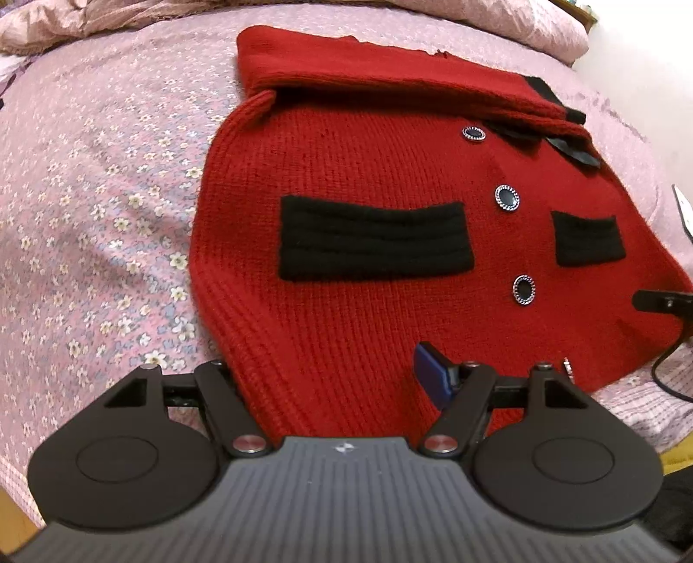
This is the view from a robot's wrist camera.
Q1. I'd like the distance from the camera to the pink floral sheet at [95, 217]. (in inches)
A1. 6.1 inches

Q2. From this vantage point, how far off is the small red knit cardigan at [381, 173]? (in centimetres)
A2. 20.1 centimetres

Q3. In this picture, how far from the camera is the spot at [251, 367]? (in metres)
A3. 0.122 metres

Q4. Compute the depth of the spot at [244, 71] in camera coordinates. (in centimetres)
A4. 23.3 centimetres

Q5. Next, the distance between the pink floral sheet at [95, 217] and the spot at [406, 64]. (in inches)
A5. 12.2 inches

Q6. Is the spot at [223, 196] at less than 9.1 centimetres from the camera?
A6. nope

